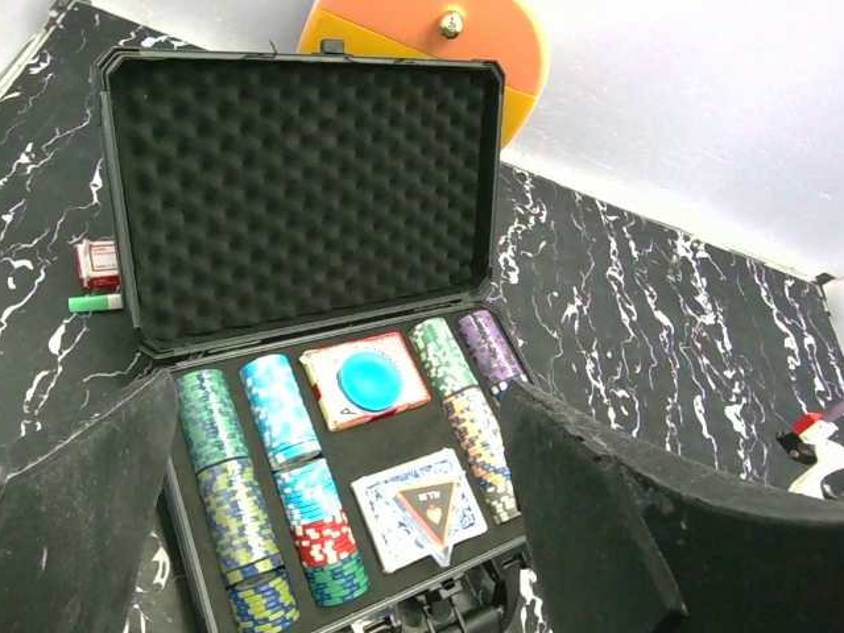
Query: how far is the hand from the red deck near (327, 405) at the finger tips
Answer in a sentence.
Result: The gap is 11.3 inches.
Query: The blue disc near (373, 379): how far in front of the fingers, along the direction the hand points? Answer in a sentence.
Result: The blue disc near (373, 379) is 6.7 inches ahead.
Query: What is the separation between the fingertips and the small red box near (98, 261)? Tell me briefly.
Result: Close to 15.5 inches.
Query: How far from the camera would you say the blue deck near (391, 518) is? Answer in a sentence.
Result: It's roughly 16.0 inches from the lens.
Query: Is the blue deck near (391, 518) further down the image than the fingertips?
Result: Yes.
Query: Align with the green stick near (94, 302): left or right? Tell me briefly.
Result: Left, as far as I can tell.
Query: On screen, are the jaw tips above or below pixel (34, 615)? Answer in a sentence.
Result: The jaw tips appear above pixel (34, 615) in the photo.
